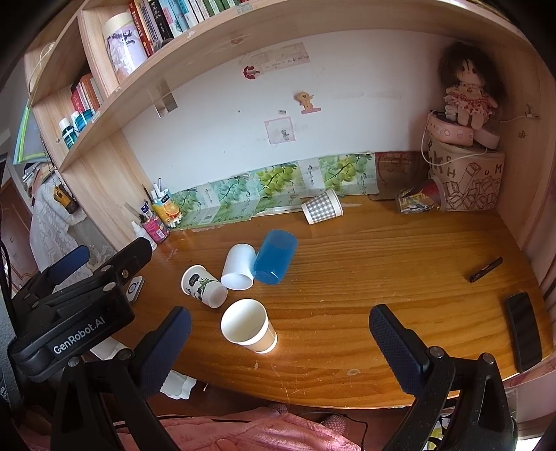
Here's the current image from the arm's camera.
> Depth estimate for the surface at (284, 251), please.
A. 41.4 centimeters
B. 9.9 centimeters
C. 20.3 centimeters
A
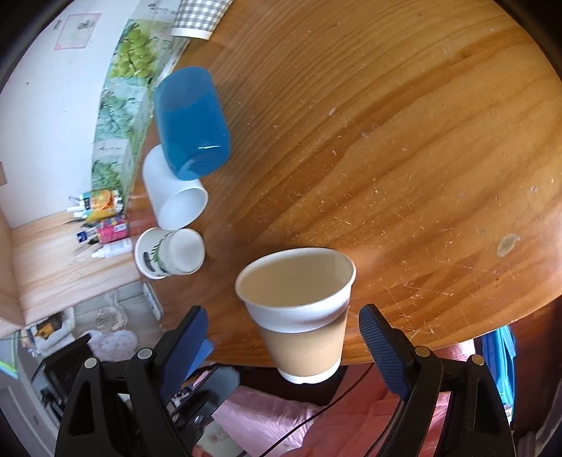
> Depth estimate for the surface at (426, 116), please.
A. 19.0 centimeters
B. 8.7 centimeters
B
